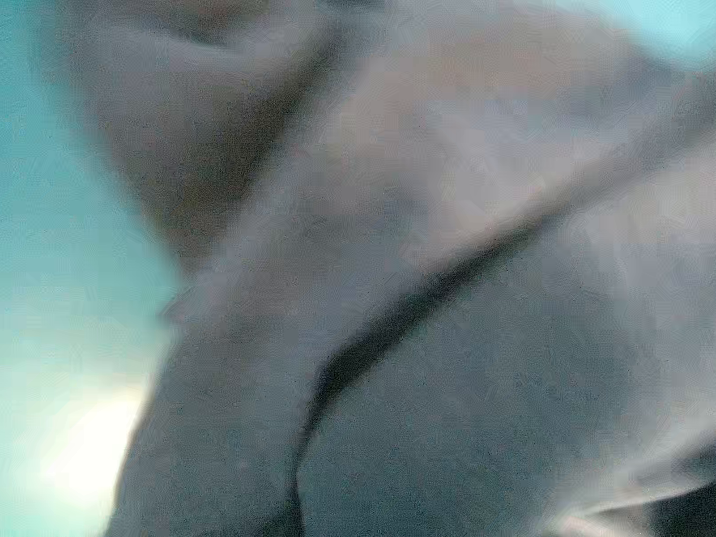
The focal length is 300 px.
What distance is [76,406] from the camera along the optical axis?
7.8 centimetres

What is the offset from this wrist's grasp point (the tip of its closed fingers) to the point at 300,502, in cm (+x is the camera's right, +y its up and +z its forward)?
(-0.4, 0.9, -3.3)

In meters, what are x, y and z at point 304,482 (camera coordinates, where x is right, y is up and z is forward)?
(-0.011, -0.041, 0.059)

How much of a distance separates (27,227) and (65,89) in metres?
0.032

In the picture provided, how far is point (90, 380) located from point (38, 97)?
2.67 inches

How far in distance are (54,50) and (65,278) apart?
0.050 m

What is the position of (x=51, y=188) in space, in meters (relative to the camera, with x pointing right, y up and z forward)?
(-0.075, 0.018, 0.069)

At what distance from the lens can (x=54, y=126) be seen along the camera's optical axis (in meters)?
0.067

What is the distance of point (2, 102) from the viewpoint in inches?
2.51

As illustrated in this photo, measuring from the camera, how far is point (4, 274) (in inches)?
2.69

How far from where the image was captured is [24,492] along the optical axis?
0.250 ft

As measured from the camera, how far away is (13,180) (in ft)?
0.218

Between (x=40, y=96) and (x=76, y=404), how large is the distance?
2.93 inches

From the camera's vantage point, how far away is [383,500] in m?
0.056

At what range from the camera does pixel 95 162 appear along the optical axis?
2.72 inches

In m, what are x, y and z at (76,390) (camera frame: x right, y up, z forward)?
(-0.079, -0.032, 0.077)

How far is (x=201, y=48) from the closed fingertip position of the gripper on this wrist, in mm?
107

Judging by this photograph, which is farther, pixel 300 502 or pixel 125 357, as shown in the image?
pixel 125 357

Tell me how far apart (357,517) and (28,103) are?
0.114 metres

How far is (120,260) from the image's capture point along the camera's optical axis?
7.6cm

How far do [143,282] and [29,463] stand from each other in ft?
0.190
